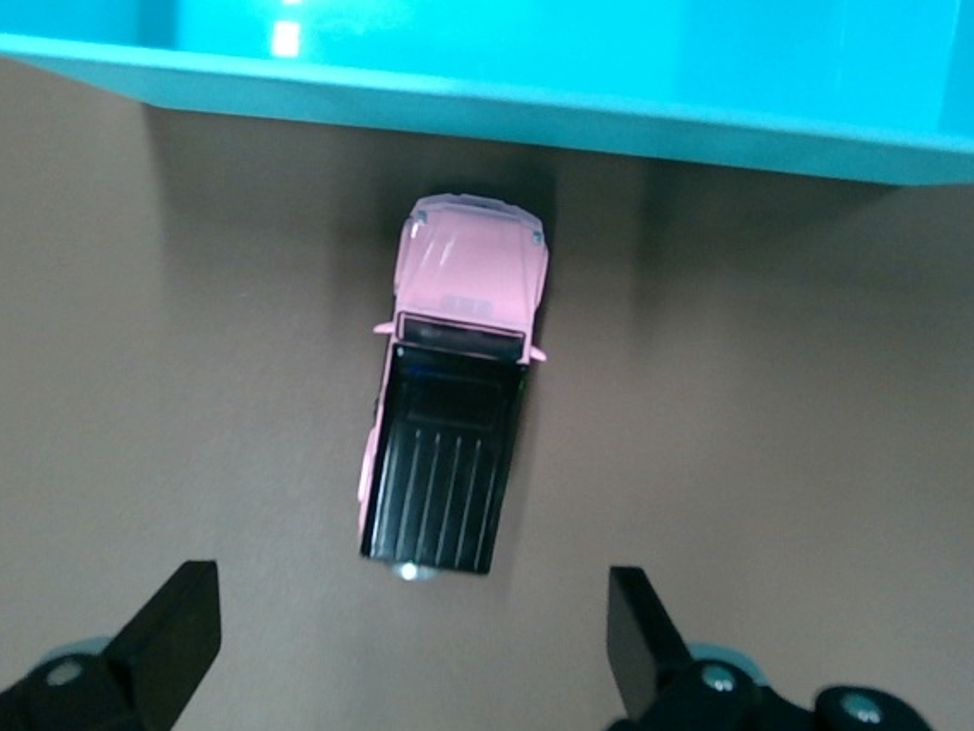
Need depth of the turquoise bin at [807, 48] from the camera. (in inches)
9.8 in

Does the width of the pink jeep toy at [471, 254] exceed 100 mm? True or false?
false

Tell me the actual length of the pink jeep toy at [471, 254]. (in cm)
12.9 cm

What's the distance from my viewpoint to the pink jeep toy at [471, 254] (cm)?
21.9 cm

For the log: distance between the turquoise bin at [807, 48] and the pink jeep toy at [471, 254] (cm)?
15.5 cm

